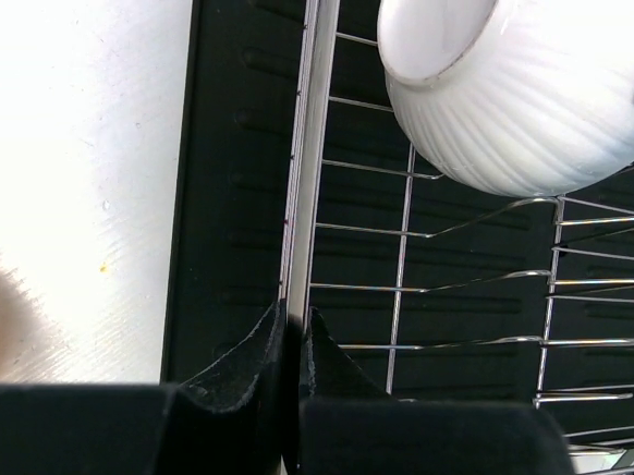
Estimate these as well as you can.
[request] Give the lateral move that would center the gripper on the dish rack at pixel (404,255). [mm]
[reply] 55mm to the right
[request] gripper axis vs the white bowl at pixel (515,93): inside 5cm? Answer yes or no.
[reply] No
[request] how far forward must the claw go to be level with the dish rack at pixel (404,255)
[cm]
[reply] 7.2cm
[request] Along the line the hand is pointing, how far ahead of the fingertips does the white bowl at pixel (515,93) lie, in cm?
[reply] 4.3cm
